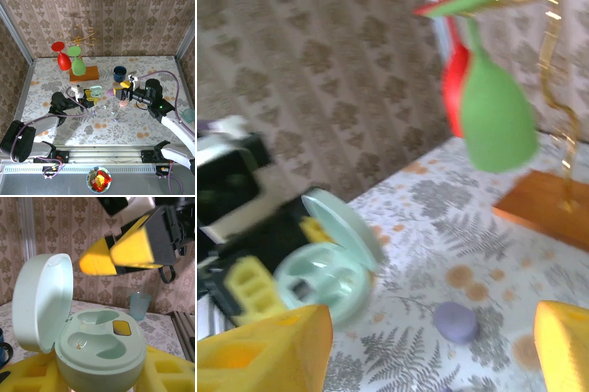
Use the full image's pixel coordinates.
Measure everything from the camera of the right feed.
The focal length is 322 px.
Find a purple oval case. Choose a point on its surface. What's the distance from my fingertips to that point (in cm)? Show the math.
Where the fingertips would meet: at (433, 318), depth: about 9.3 cm
Purple oval case: at (455, 322), depth: about 38.8 cm
Forward = object depth - fingertip depth = 38.8 - 9.3 = 29.5 cm
Right of the fingertips: about 3.1 cm
Down from the fingertips: about 11.8 cm
Total distance = sqrt(forward^2 + right^2 + down^2) = sqrt(29.5^2 + 3.1^2 + 11.8^2) = 31.9 cm
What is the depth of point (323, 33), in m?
0.656
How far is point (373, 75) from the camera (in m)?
0.746
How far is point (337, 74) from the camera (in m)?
0.701
